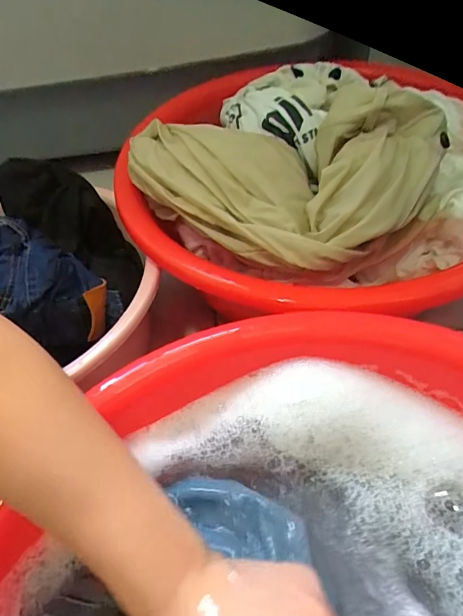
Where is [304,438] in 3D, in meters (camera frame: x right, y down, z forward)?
(0.058, 0.104, 0.324)

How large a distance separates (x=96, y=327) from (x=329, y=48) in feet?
2.143

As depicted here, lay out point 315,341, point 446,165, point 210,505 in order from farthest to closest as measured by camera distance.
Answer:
point 446,165 → point 315,341 → point 210,505

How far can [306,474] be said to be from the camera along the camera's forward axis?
32.5 centimetres

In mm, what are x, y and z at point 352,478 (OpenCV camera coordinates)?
(95, 134, 323)

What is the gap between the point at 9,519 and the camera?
0.952 feet

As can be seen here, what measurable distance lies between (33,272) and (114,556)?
0.268 meters

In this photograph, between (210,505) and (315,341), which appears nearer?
(210,505)

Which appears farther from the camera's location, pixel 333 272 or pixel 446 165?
pixel 446 165

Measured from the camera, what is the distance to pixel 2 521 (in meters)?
0.287

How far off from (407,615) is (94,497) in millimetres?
211

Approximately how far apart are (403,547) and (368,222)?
0.265 m

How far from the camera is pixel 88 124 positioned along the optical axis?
713 millimetres

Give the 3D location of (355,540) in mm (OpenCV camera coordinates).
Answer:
(88, 165, 290)

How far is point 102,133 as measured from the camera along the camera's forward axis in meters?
0.732

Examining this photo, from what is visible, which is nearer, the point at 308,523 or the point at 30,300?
the point at 308,523

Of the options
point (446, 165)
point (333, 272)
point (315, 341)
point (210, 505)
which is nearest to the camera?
point (210, 505)

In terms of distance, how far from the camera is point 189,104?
2.136 ft

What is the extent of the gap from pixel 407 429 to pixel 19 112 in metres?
0.799

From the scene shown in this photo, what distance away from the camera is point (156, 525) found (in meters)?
0.228

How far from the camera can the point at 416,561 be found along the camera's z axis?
289mm

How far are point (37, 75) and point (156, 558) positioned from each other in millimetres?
650

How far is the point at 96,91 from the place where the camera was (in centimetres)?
64.3
